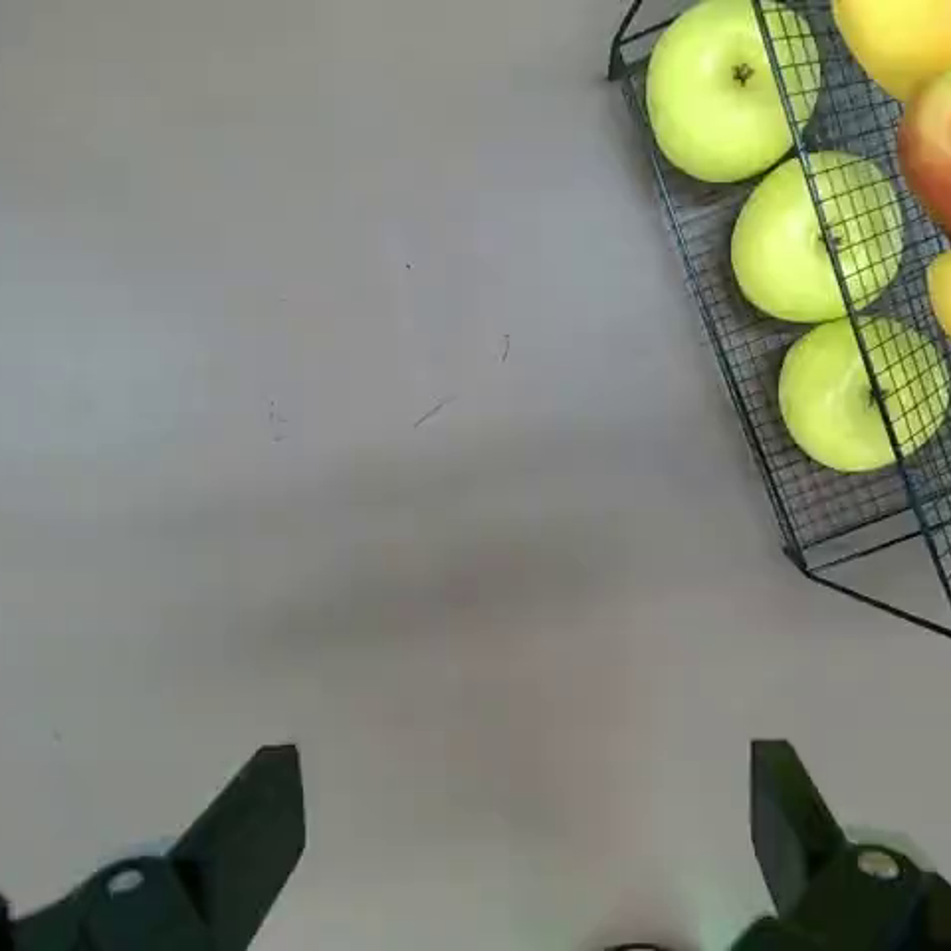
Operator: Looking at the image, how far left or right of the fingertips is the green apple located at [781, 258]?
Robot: 13.9 cm to the right to line up with the green apple located at [781, 258].
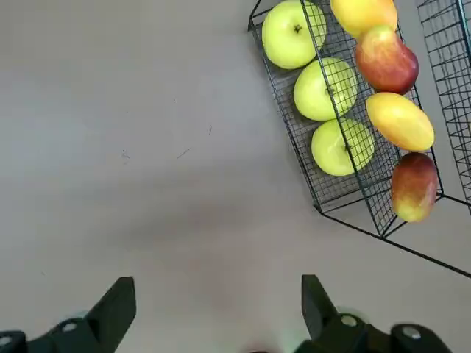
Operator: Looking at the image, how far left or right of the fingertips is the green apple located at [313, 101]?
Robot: 14.0 cm to the right to line up with the green apple located at [313, 101].
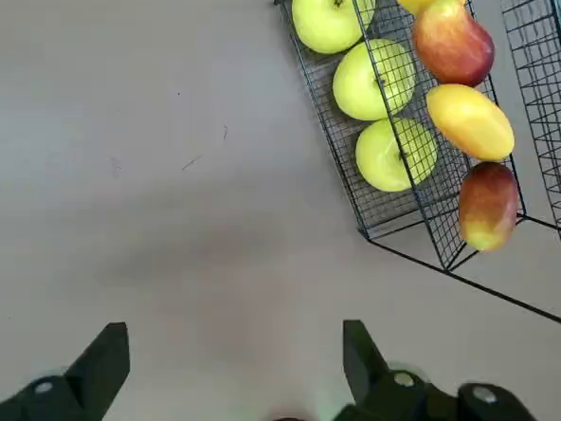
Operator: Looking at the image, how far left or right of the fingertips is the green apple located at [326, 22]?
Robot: 9.4 cm to the right to line up with the green apple located at [326, 22].
